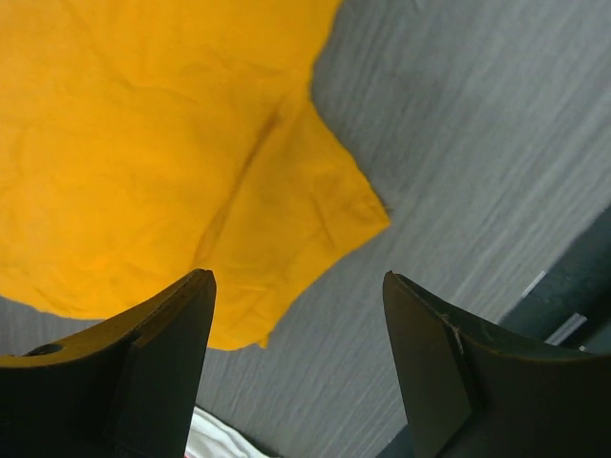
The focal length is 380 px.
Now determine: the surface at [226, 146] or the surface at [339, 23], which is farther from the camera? surface at [226, 146]
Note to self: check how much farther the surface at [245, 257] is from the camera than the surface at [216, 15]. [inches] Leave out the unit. 2.1
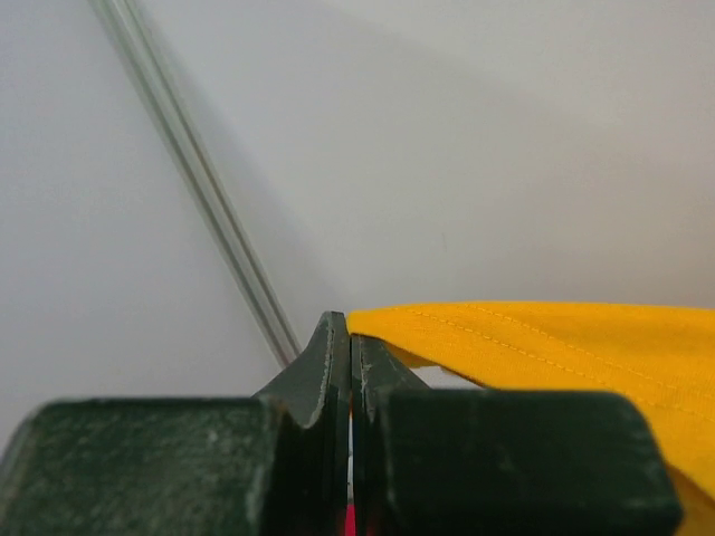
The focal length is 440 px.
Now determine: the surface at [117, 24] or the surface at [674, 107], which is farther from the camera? surface at [117, 24]
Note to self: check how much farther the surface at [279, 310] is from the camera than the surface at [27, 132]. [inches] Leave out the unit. 8.4
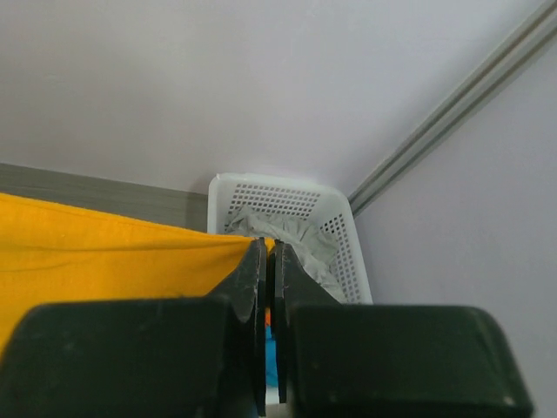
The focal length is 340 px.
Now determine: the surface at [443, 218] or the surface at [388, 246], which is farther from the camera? surface at [388, 246]
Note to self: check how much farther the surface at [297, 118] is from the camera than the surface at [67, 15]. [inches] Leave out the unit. 5.8
